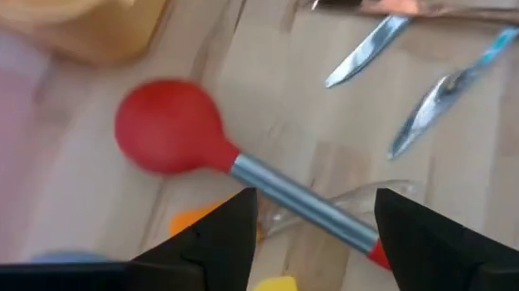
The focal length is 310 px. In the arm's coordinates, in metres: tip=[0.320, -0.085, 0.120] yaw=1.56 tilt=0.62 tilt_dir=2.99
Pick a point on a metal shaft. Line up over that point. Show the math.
Metal shaft: at (297, 200)
Spot straight below the gripper: (293, 215)
Offset right in the picture ~ 0.002 m
Offset up in the picture ~ 0.009 m
Picture right, in the arm's axes = (cos(yaw), sin(yaw)) = (cos(1.56), sin(1.56)) = (0.011, 1.000)
Picture up, in the arm's axes = (-sin(yaw), cos(yaw)) = (-1.000, 0.011)
Move = offset right * picture right + offset up * picture up = 0.002 * (0.011, 1.000) + 0.009 * (-1.000, 0.011) = (-0.009, 0.002) m
Target = tip + move = (0.320, -0.085) + (-0.009, 0.002) = (0.311, -0.083) m
Length of the move = sqrt((-0.009)**2 + 0.002**2) = 0.009 m
Lined up already (within 0.02 m)? 0.009 < 0.02, so yes
